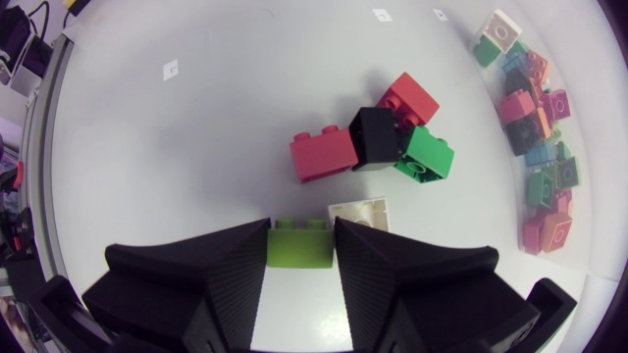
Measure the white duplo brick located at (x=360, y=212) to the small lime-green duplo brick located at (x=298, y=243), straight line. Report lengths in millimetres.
Somewhere around 35 mm.
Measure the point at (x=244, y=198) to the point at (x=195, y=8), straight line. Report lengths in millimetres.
Somewhere around 200 mm.
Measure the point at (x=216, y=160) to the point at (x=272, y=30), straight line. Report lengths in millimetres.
Somewhere around 115 mm.
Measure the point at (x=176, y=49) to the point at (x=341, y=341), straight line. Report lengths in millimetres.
Somewhere around 276 mm.
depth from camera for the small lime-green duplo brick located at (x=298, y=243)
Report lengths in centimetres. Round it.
Depth: 10 cm.
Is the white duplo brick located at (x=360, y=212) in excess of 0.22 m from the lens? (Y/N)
N
